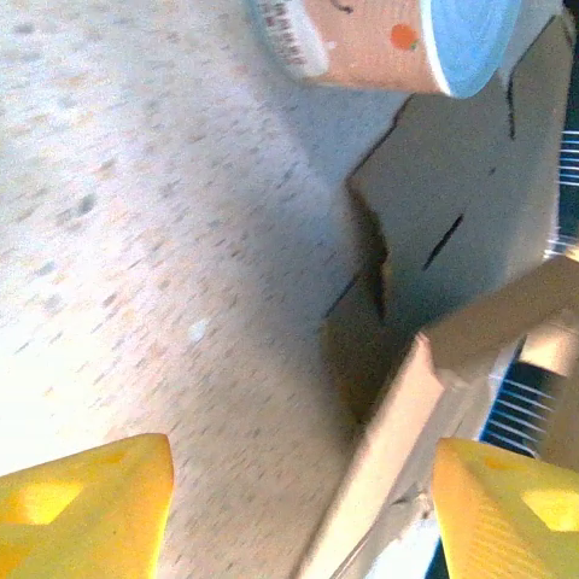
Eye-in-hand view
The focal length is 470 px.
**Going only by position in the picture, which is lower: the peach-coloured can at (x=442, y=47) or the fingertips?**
The fingertips.

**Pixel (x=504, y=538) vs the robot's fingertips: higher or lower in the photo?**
Lower.

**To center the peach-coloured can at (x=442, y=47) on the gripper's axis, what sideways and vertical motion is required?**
Right by 2 inches, up by 3 inches.

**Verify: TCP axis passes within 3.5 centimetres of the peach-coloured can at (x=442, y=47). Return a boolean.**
False

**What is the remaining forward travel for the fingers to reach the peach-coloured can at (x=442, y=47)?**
3 inches.

